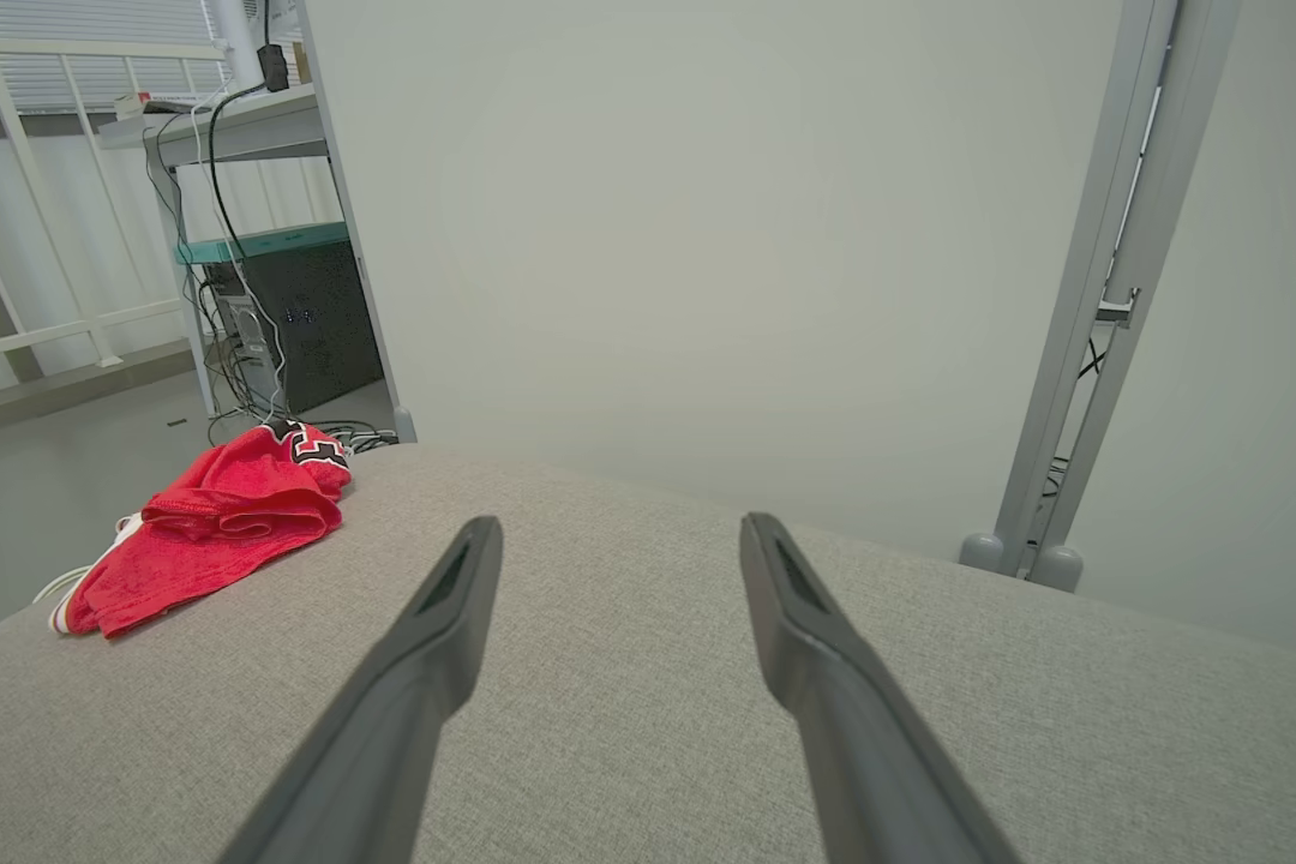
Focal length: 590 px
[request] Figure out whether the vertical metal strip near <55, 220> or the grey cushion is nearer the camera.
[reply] The grey cushion
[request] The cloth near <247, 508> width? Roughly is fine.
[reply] 3 in
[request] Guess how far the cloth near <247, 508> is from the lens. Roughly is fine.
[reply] 17 in
